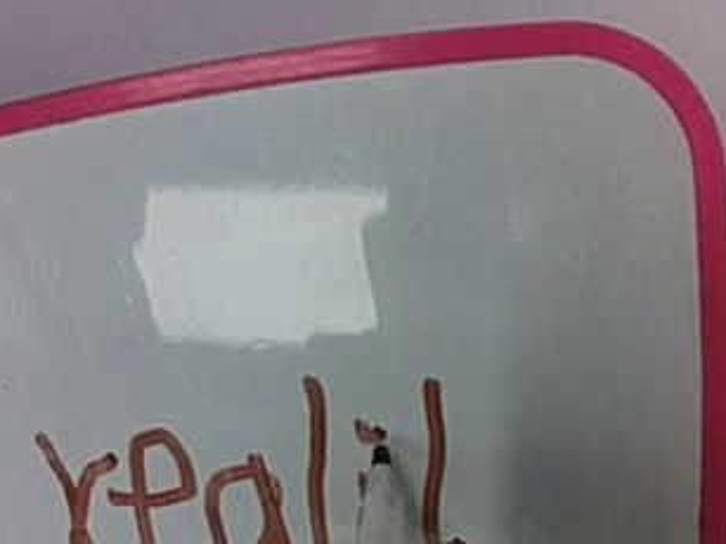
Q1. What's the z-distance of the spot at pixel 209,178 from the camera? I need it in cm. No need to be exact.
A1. Depth: 14 centimeters.

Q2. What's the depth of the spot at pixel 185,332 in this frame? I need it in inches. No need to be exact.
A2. About 6 inches from the camera.

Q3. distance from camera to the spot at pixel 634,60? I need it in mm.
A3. Looks like 136 millimeters.

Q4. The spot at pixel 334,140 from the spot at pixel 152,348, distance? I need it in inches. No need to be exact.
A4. Around 2 inches, point to point.

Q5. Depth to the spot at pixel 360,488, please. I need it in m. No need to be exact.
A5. The camera is 0.15 meters from the spot at pixel 360,488.

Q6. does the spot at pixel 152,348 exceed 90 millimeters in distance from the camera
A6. yes

